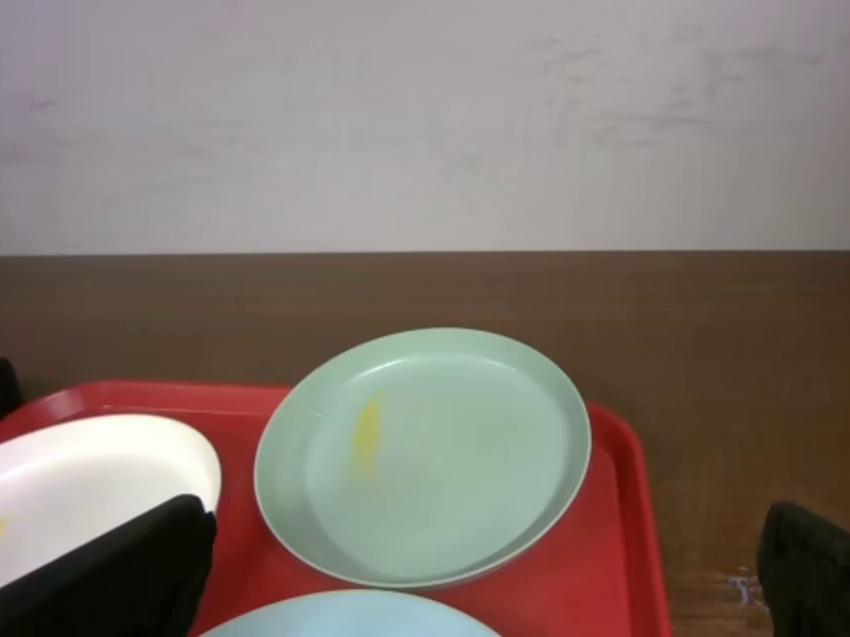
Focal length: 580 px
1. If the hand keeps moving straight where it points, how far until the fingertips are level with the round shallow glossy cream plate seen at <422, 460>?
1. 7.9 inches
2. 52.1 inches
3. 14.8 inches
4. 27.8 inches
1.
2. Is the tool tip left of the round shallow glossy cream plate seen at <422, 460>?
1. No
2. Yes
1.
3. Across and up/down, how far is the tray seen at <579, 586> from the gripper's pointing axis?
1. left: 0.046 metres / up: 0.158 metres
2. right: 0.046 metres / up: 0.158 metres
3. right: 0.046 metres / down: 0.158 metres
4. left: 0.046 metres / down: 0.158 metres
3.
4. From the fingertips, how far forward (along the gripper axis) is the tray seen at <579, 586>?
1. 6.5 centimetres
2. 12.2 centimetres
2.
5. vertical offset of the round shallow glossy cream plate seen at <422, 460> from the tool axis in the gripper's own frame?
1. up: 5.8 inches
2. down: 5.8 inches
2.
